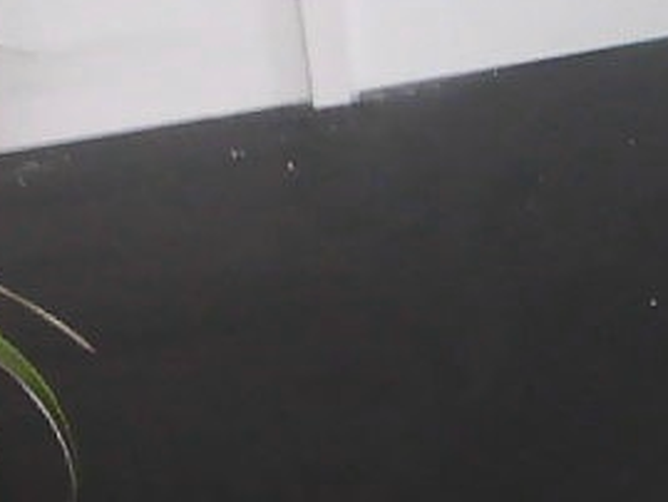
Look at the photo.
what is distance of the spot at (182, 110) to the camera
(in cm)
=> 78.6 cm
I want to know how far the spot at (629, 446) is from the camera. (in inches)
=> 19.1 in
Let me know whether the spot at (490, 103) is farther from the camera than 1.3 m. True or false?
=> False
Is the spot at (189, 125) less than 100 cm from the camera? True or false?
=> True
